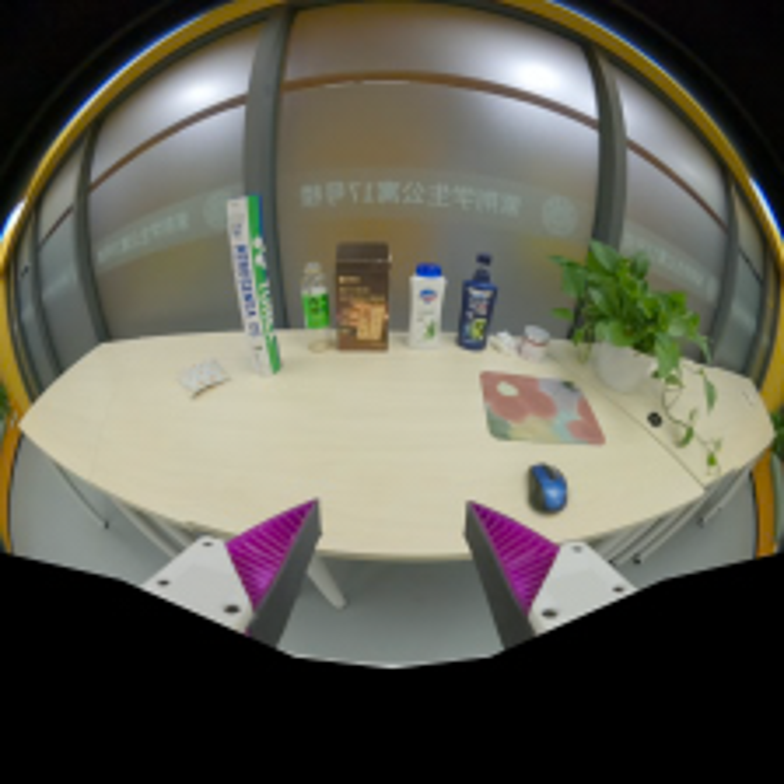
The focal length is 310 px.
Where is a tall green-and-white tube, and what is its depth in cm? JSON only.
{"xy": [253, 288], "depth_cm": 51.5}
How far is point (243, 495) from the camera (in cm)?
40.0
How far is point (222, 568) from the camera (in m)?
0.077
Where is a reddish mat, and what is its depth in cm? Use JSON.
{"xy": [540, 407], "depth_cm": 57.3}
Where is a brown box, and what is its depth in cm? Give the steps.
Position in the image: (362, 295)
Edges: (337, 295), (386, 295)
Apparent span = 386 - 337 = 49 px
Real span ≈ 10.6 cm
Distance = focal length * real span / apparent span = 310 * 10.6 / 49 = 67.1 cm
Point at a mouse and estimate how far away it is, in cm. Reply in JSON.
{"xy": [547, 488], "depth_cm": 37.9}
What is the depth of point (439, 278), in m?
0.635
